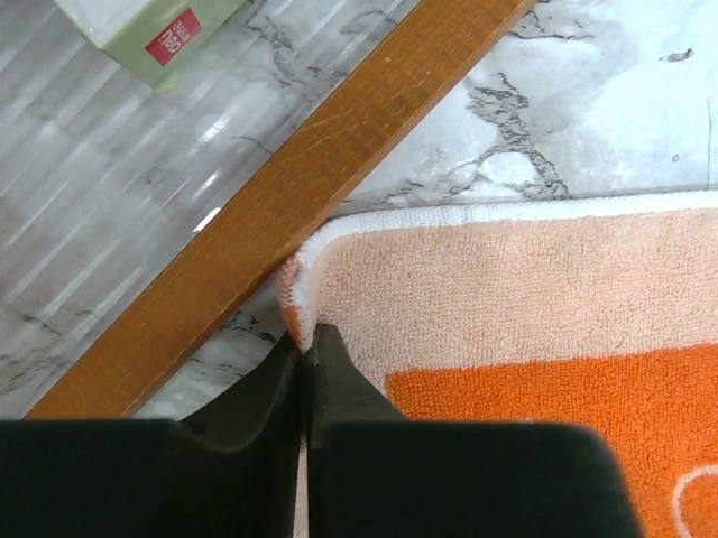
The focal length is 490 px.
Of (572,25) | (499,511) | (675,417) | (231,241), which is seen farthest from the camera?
(675,417)

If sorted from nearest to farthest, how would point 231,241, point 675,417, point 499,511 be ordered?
point 499,511 → point 231,241 → point 675,417

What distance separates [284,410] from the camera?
0.270ft

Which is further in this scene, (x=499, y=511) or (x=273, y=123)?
(x=273, y=123)

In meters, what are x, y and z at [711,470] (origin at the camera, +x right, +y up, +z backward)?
(0.123, -0.071, -0.175)

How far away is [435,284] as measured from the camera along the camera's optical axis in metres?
0.15

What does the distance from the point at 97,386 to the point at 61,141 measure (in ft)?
0.23

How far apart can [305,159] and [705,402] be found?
0.520 ft

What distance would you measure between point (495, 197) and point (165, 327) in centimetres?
10.5

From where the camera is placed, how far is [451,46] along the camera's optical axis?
0.416 ft

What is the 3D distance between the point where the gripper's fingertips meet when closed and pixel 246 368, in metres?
0.02

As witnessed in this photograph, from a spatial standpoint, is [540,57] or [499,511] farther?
[540,57]

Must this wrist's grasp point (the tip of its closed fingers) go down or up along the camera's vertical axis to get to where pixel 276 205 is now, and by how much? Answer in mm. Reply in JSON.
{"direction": "up", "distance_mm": 37}

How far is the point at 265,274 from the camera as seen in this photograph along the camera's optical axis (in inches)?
5.31

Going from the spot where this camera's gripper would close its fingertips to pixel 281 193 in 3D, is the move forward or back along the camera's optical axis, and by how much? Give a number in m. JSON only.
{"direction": "back", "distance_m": 0.021}

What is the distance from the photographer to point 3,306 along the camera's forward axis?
13.6 centimetres

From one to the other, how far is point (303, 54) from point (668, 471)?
184 mm

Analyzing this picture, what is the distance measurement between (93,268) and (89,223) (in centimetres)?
1.3

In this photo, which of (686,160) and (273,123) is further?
(686,160)

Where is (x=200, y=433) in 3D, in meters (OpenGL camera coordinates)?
(-0.023, -0.024, -0.069)

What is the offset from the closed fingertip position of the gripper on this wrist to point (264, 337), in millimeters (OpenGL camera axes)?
(-14, -1, -1)

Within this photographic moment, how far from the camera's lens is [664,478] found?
0.566ft

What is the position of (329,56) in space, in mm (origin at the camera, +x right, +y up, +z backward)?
(-9, 61, -139)

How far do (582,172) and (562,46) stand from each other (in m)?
0.04

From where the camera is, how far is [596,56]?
15.1cm

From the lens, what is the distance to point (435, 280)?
0.15m

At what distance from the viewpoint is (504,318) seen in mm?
158
